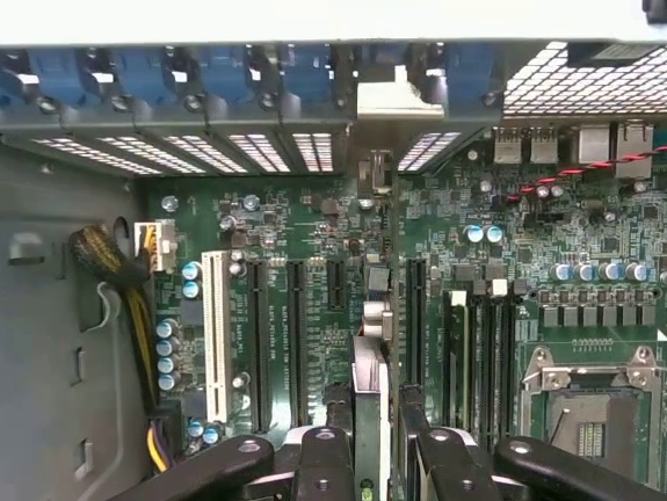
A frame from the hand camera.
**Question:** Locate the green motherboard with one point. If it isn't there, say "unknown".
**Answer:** (314,231)

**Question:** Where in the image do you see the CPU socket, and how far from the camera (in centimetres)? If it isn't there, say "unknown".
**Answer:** (592,418), 23.7 cm

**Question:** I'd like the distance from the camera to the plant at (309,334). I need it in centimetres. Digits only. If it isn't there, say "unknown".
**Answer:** unknown

